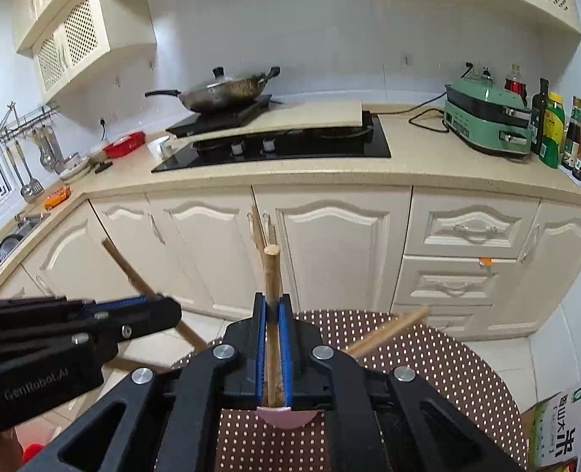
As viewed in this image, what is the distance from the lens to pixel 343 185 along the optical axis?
598 mm

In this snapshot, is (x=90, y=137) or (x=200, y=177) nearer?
(x=200, y=177)

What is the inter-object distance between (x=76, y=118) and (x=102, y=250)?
98.1 cm

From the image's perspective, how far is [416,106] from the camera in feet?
2.862

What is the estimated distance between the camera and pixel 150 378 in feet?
0.195

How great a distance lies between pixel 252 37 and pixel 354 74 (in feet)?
1.478

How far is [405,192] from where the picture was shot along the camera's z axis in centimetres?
56.8

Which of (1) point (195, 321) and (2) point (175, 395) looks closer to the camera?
(2) point (175, 395)

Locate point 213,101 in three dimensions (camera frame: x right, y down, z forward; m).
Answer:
(-0.239, -0.430, 0.734)

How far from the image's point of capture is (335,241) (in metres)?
0.712

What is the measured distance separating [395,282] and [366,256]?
14.5cm

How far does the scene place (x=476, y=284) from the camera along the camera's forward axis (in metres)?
0.677

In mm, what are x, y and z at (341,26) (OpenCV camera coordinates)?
(216, -809, 762)

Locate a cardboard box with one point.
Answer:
(560, 427)

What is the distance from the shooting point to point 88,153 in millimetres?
1183

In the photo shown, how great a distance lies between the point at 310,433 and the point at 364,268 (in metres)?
0.557

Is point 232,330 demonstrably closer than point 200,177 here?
Yes

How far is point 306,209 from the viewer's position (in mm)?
672

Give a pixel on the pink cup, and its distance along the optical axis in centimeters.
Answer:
(286,419), 22.1 centimeters
